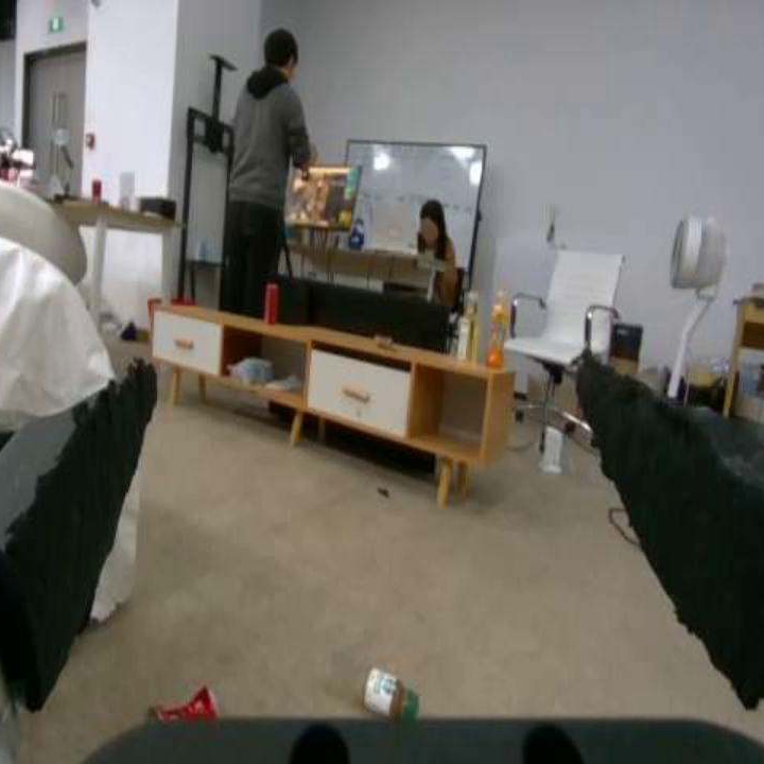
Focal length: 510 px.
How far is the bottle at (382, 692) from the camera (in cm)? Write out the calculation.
Actual size ≈ 9.3 cm
Opposite edges: (364, 687), (418, 704)
Size in the image = √((418 - 364)² + (704 - 687)²) = 57 px
Depth = focal length · actual size / size in the image = 510 · 9.3 / 57 = 83.2 cm
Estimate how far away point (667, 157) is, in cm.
384.4
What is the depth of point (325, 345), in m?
2.07
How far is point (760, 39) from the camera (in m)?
3.56
